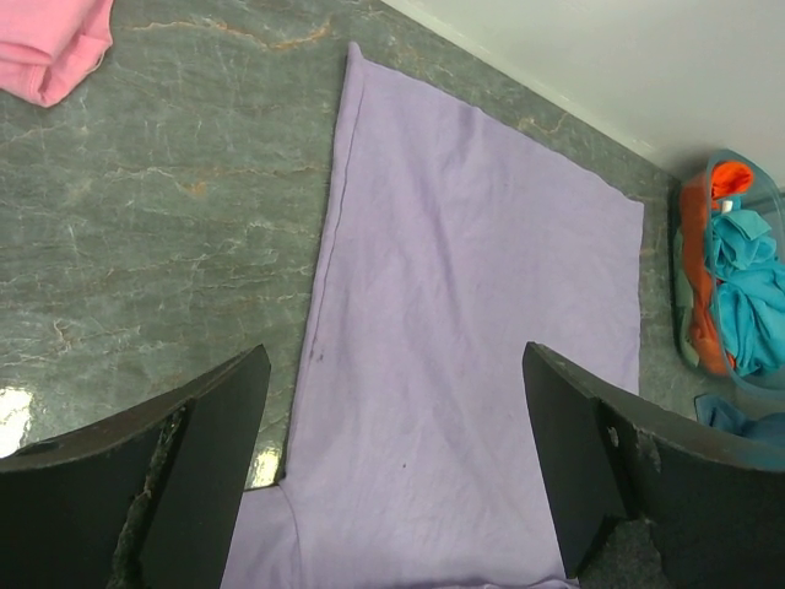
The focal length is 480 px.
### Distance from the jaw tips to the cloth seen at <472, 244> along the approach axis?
Around 29.0 cm to go.

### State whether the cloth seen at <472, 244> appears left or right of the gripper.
The cloth seen at <472, 244>? right.

